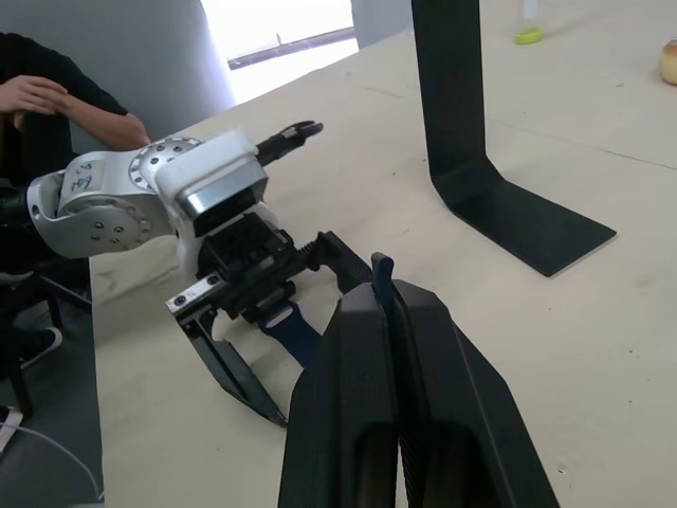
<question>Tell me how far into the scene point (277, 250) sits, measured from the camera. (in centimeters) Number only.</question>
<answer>22.7</answer>
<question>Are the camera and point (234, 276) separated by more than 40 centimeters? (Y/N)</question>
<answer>N</answer>
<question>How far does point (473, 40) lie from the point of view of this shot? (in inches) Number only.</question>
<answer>10.3</answer>
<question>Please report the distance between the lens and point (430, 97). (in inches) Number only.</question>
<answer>10.8</answer>
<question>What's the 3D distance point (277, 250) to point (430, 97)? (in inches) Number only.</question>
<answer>5.8</answer>
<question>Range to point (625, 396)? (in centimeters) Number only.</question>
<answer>17.6</answer>
